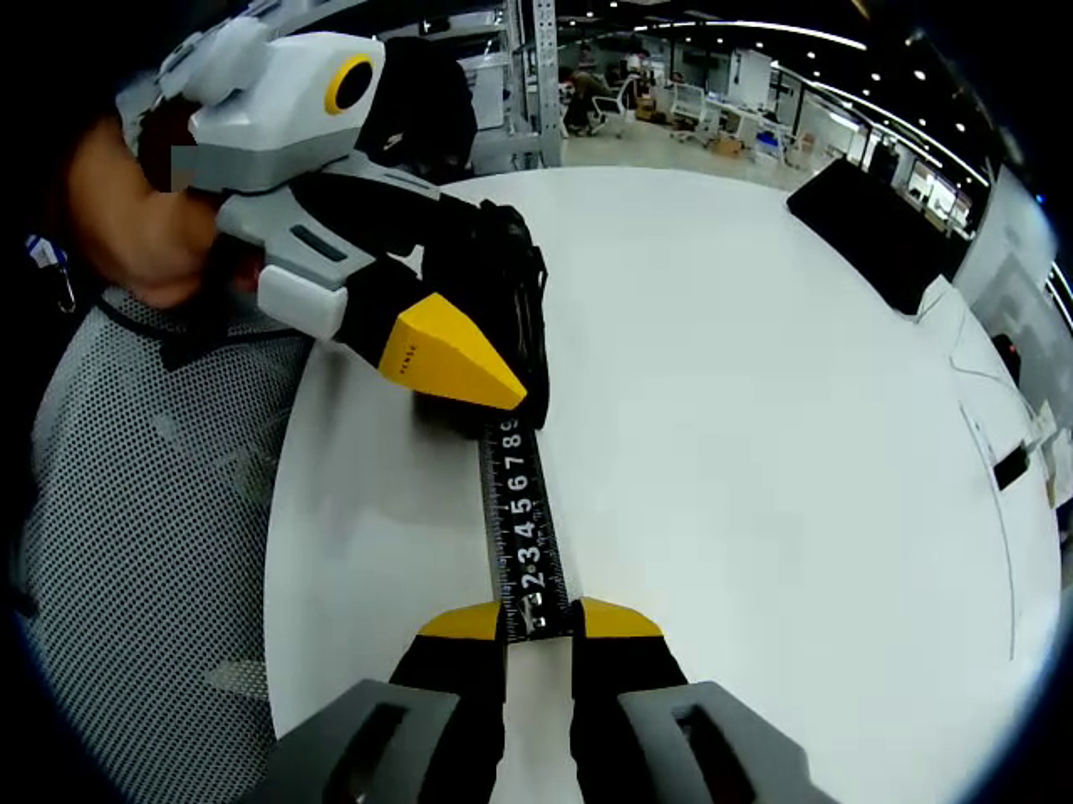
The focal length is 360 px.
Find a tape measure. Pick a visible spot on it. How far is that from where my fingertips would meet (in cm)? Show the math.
Where the fingertips would meet: pixel (550, 586), depth ≈ 12.5 cm
Tape measure: pixel (523, 551), depth ≈ 11.3 cm
Forward = object depth − fingertip depth = 11.3 − 12.5 = -1.2 cm
Right of the fingertips ≈ -0.9 cm
Down from the fingertips ≈ -1.9 cm
Total distance = √(forward² + right² + down²) = √((-1.2)² + (-0.9)² + (-1.9)²) = 2.4 cm
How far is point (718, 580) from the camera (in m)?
0.126
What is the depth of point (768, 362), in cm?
18.4
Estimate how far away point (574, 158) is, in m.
2.246
